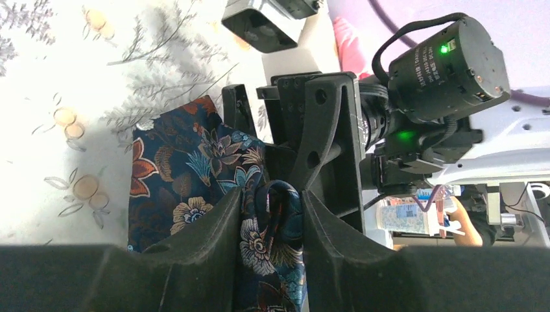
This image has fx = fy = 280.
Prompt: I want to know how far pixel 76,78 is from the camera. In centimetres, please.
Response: 14.4

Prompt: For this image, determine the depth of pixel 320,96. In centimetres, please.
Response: 14.5

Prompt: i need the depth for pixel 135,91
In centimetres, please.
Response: 17.4

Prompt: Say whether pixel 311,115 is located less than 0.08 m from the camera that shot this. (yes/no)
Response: No

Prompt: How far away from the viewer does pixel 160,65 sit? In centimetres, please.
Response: 19.2

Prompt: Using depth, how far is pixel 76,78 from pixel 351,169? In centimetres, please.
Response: 15.5

